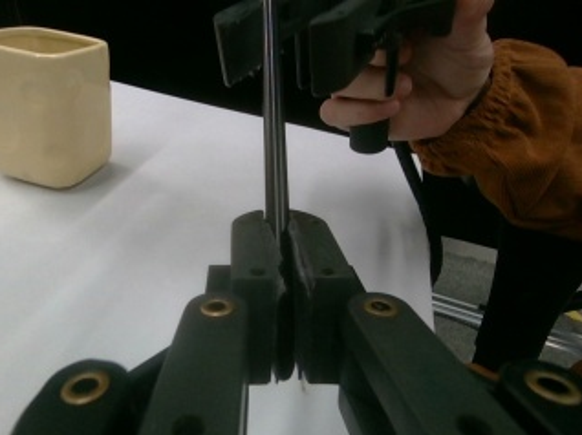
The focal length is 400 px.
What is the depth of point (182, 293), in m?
0.25
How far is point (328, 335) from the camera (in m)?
0.08
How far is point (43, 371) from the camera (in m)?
0.20
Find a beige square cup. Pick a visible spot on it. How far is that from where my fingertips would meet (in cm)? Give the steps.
Where the fingertips would meet: pixel (274, 242), depth ~ 11.2 cm
Beige square cup: pixel (39, 68), depth ~ 27.1 cm
Ahead = object depth - fingertip depth = 27.1 - 11.2 = 15.9 cm
Right of the fingertips ~ -14.7 cm
Down from the fingertips ~ -11.1 cm
Distance = sqrt(ahead**2 + right**2 + down**2) = sqrt(15.9**2 + (-14.7)**2 + (-11.1)**2) = 24.3 cm
